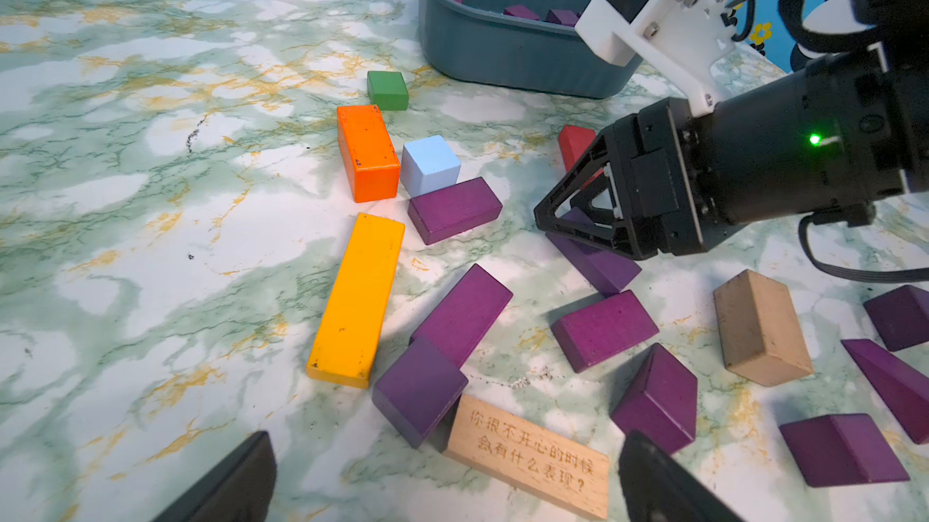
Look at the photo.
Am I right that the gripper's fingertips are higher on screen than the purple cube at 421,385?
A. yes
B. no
B. no
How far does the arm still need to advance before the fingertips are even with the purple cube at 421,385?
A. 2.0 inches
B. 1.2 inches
A. 2.0 inches
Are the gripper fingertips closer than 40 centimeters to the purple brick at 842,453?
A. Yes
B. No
A. Yes
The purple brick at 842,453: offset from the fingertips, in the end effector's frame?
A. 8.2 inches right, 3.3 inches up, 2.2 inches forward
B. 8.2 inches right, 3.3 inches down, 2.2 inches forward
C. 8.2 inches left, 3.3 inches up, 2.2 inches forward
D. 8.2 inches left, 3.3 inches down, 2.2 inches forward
B. 8.2 inches right, 3.3 inches down, 2.2 inches forward
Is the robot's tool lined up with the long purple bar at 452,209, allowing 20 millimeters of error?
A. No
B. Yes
B. Yes
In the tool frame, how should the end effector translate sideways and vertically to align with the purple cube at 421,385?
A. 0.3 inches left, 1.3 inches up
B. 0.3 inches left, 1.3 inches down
B. 0.3 inches left, 1.3 inches down
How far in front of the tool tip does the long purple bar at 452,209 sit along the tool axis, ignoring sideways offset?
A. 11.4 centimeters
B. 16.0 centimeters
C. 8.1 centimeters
B. 16.0 centimeters
